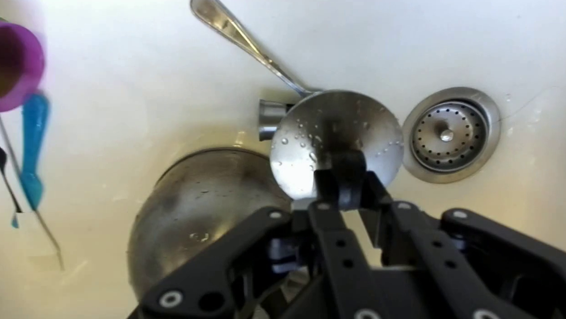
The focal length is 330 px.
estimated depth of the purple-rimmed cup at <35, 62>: 12.5 in
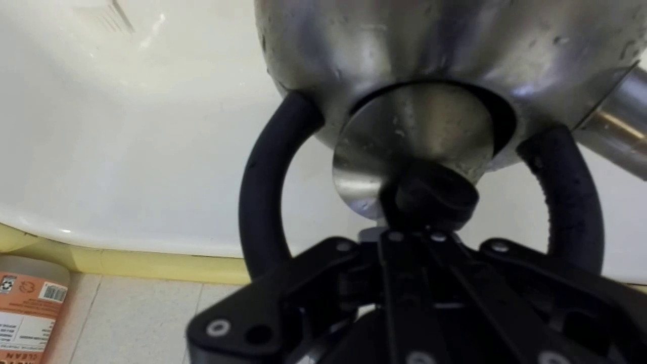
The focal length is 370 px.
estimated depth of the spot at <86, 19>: 11.8 in
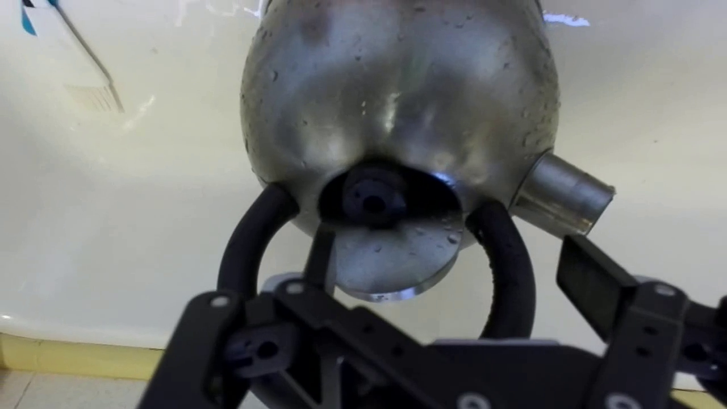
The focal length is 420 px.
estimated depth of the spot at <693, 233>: 15.4 in
